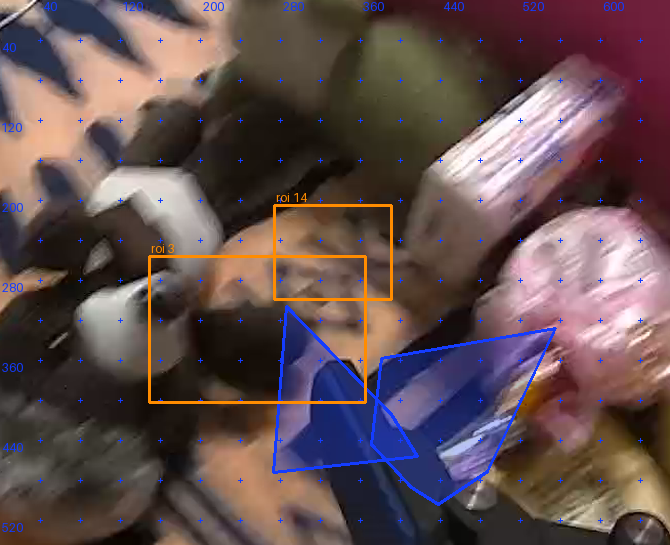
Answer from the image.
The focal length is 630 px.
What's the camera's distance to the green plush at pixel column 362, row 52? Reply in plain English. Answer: 7.9 inches or so.
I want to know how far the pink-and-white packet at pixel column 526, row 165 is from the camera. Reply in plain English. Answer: The pink-and-white packet at pixel column 526, row 165 sits about 6.5 inches away.
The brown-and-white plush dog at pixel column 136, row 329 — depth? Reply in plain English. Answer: 5.2 inches.
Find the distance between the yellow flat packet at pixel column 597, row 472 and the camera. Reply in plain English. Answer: Looks like 5.5 inches.
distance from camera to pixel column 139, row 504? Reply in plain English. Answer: It's about 5.4 inches away.
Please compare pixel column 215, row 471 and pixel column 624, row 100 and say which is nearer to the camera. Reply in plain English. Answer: That's pixel column 215, row 471.
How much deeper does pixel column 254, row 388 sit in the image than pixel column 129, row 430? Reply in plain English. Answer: 1.8 inches more distance.
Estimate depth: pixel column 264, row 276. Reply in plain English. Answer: The depth is 8.1 inches.
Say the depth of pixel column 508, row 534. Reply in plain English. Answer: Looks like 3.1 inches.
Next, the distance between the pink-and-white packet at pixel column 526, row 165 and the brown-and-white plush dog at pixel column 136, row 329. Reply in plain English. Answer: 4.3 inches
